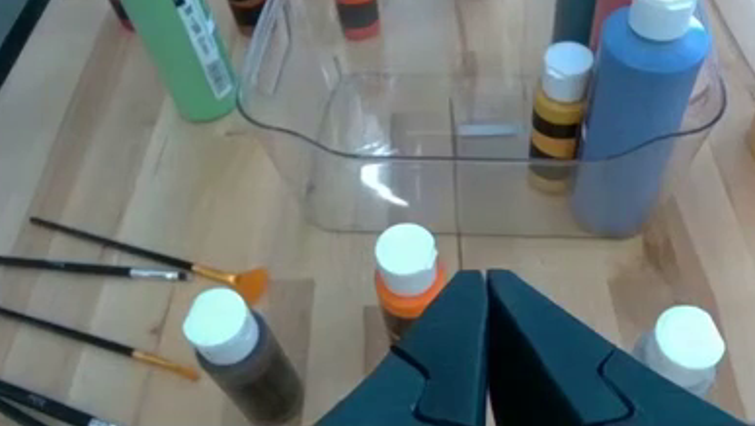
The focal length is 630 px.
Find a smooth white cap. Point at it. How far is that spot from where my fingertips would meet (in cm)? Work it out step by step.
Where the fingertips would meet: pixel (498, 301), depth ≈ 10.9 cm
Smooth white cap: pixel (219, 325), depth ≈ 26.2 cm
Ahead = object depth - fingertip depth = 26.2 - 10.9 = 15.3 cm
Right of the fingertips ≈ -10.1 cm
Down from the fingertips ≈ 3.6 cm
Straight-line distance = √(ahead² + right² + down²) = √(15.3² + (-10.1)² + 3.6²) = 18.7 cm
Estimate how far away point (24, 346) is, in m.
0.369
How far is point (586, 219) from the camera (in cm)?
37.9
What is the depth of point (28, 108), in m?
0.491
